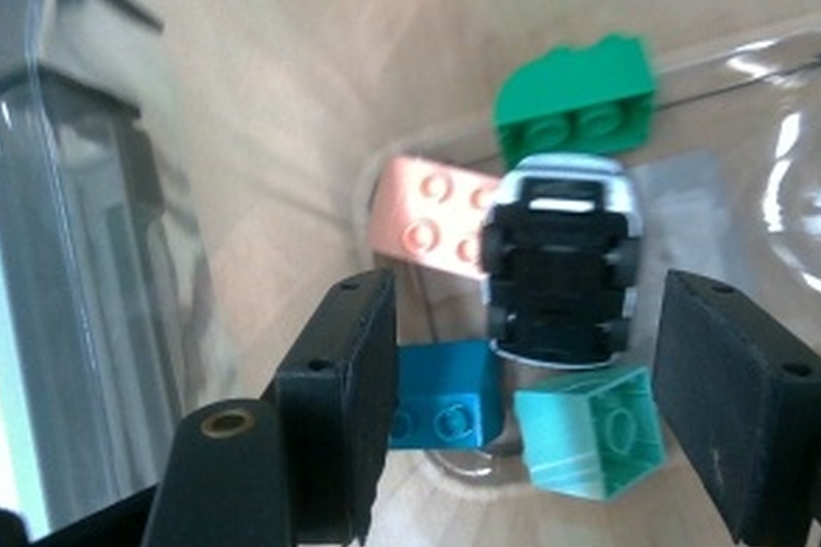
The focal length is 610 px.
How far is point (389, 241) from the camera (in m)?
0.196
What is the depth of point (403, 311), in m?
0.215
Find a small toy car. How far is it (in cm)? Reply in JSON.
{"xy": [562, 233], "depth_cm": 15.9}
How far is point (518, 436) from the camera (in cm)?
20.8
